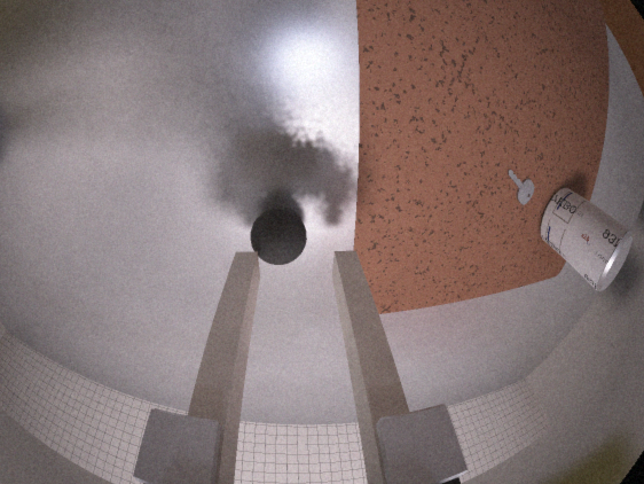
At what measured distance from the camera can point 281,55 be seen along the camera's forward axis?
126 millimetres

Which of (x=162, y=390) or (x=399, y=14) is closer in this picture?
(x=399, y=14)

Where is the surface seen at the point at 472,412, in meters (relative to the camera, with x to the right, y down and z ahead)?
(0.435, 0.480, 0.504)

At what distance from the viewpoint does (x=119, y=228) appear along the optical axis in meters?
0.175

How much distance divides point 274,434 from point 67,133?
60.6cm

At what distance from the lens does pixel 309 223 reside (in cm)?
19.3

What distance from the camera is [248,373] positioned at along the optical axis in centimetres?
30.8

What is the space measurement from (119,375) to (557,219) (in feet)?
2.393

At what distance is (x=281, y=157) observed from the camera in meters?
0.163

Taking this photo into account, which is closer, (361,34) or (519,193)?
(361,34)

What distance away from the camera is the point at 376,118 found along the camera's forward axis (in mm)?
154

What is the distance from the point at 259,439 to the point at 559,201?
64.4 cm

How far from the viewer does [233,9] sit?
103mm

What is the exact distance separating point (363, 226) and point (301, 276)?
0.232ft

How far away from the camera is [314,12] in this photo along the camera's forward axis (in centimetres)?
11.1

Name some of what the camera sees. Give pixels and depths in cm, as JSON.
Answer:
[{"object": "key", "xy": [523, 188], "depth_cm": 19.0}, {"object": "can", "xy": [573, 236], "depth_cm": 16.6}, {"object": "ball", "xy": [279, 236], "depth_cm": 15.4}]

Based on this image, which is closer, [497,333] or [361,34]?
[361,34]

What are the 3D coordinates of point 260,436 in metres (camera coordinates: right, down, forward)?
(-0.122, 0.418, 0.410)
